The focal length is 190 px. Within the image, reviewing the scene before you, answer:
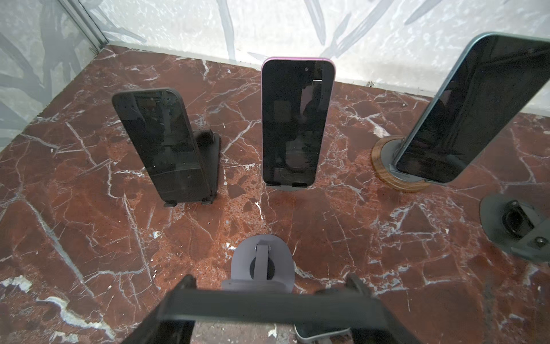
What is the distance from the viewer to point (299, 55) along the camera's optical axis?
420 millimetres

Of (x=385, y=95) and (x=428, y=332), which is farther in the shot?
(x=385, y=95)

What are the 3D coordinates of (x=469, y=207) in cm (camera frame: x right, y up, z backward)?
(28.7, -4.5, -27.6)

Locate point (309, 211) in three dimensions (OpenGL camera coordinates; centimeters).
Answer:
(6.2, -5.3, -28.6)

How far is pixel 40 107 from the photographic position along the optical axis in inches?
18.30

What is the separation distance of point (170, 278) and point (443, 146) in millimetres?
370

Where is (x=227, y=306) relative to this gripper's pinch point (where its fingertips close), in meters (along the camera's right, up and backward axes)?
(-0.010, 0.015, 0.040)

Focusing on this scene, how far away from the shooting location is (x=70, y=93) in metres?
0.429

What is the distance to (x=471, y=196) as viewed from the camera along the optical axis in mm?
282

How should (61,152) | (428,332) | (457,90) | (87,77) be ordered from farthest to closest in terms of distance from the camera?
(87,77) > (61,152) > (428,332) > (457,90)

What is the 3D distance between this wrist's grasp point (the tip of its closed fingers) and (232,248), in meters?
0.189

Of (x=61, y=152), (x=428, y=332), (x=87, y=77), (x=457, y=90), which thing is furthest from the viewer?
(x=87, y=77)

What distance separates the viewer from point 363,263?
0.253 meters

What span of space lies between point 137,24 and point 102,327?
1.910ft

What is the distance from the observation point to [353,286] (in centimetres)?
8.5

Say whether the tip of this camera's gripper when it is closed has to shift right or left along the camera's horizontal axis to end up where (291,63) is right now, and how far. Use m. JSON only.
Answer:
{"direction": "right", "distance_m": 0.023}

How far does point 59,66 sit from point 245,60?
0.464 m

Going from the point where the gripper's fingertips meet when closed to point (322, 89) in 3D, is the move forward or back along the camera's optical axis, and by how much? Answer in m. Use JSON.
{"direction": "forward", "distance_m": 0.097}

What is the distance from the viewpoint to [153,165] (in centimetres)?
24.5

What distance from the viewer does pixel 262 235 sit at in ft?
0.899

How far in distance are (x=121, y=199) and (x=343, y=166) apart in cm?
36.2

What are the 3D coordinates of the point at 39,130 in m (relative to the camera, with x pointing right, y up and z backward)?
(-0.458, 0.081, -0.388)

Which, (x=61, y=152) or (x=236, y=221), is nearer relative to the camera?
(x=236, y=221)

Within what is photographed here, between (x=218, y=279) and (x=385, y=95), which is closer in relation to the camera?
(x=218, y=279)

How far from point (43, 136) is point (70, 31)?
29.1 cm

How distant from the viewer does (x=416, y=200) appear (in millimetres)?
284

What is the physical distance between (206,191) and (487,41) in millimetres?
320
